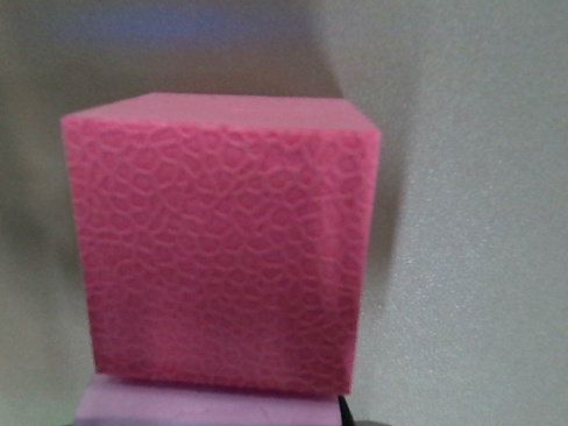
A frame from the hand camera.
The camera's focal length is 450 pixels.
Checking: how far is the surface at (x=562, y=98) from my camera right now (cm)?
13.3 cm.
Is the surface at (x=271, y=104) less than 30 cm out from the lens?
Yep.
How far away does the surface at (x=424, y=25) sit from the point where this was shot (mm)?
130 mm.
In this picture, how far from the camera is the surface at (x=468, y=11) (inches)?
5.1 in.
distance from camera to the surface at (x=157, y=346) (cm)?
9.5 cm.
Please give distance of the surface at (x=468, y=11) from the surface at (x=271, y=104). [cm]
6.1 cm.
